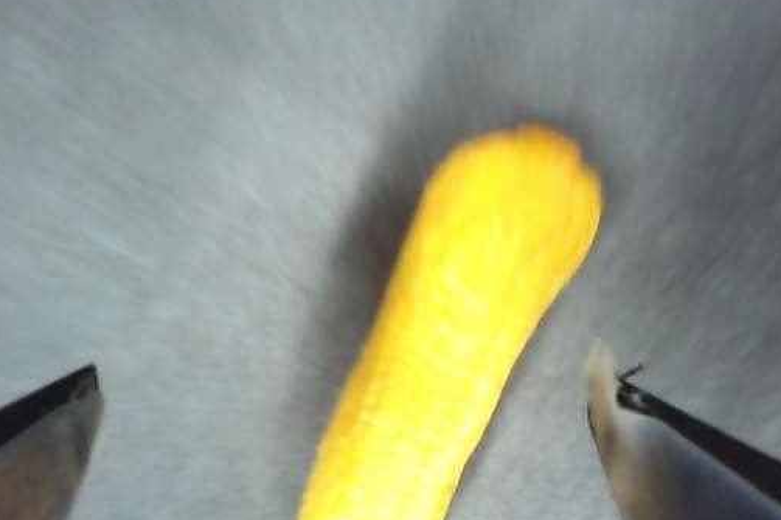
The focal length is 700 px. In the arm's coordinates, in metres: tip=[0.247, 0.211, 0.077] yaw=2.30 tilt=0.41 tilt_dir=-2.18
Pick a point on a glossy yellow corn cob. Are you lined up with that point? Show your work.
Glossy yellow corn cob: at (457, 364)
Spot straight below the gripper: (362, 367)
Offset right in the image ≈ 0.021 m
Offset up in the image ≈ 0.003 m
Image right, in the arm's axes = (cos(yaw), sin(yaw)) = (cos(2.30), sin(2.30)) = (-0.666, 0.746)
Image up, in the arm's axes = (-sin(yaw), cos(yaw)) = (-0.746, -0.666)
Move = offset right × image right + offset up × image up = 0.021 × (-0.666, 0.746) + 0.003 × (-0.746, -0.666) = (-0.016, 0.014) m
New position = tip + move = (0.247, 0.211) + (-0.016, 0.014) = (0.231, 0.225) m
Length of the move = √((-0.016)² + 0.014²) = 0.021 m
Lined up (within 0.02 m)? 0.021 ≥ 0.02, so no
